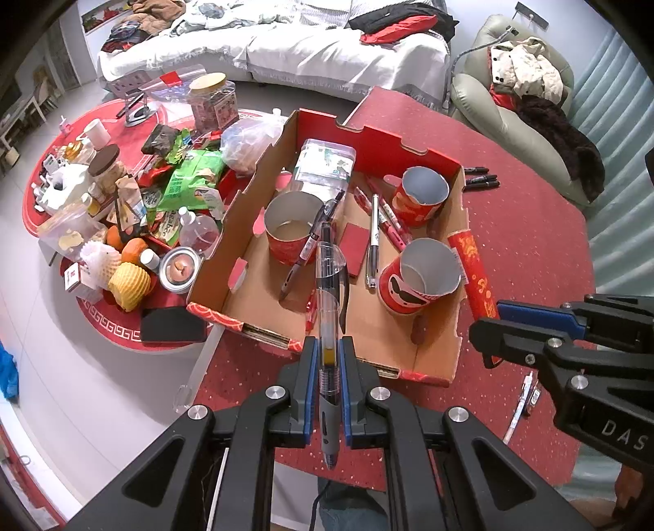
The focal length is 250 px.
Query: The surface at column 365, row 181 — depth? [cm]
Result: 35.9 centimeters
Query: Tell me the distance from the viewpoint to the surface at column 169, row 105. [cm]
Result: 54.7 centimeters
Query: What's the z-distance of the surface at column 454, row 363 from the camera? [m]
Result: 0.196 meters
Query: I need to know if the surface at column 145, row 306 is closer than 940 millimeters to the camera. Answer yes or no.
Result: Yes
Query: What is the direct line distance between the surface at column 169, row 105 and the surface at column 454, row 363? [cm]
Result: 95.9 centimeters
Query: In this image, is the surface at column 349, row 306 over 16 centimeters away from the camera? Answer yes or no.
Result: Yes
